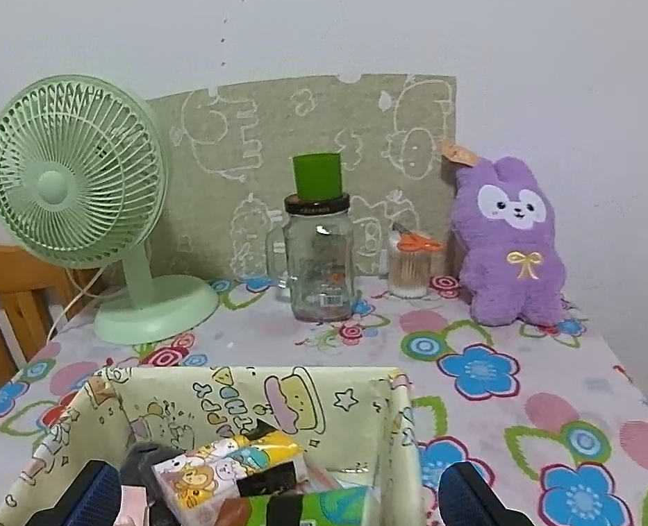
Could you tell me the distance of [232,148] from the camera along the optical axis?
573 millimetres

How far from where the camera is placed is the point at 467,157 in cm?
53.6

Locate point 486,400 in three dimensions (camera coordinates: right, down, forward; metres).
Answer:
(0.146, 0.115, 0.344)

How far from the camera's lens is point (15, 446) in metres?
0.295

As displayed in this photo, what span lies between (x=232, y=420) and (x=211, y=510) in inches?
2.98

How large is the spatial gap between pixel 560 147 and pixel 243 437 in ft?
1.857

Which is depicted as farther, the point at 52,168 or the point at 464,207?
the point at 464,207

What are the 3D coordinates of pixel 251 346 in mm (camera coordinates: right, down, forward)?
(-79, 90, 453)

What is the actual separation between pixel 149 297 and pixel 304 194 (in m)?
0.243

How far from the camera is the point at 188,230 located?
0.619 metres

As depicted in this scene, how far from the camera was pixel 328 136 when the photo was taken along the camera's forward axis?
22.10 inches

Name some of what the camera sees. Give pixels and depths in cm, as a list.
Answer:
- cartoon tissue pack (212, 477): 18.1 cm
- purple plush bunny (512, 248): 46.0 cm

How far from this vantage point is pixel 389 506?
16.6 centimetres

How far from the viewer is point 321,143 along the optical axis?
0.565m

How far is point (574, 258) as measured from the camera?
58.7 cm

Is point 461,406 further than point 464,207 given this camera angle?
No

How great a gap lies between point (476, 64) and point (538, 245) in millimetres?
252

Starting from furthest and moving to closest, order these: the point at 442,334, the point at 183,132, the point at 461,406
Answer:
the point at 183,132
the point at 442,334
the point at 461,406
